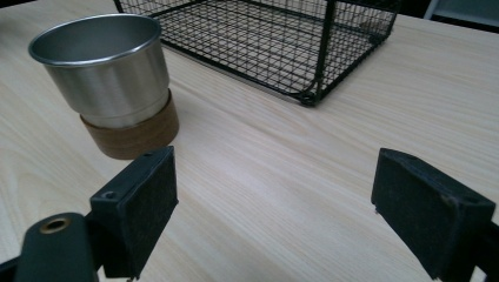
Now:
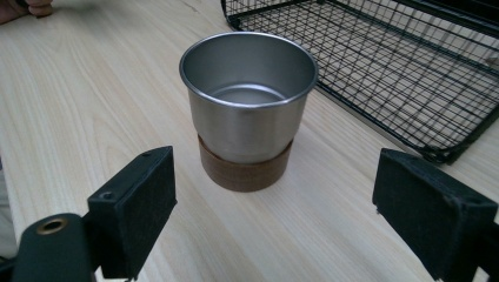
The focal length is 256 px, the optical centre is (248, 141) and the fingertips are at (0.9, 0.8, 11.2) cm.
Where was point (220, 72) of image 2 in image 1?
[83, 52]
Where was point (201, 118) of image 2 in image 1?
[75, 94]
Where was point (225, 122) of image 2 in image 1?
[92, 86]
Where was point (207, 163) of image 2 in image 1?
[97, 140]
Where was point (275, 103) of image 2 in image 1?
[126, 53]
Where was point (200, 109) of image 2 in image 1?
[69, 85]
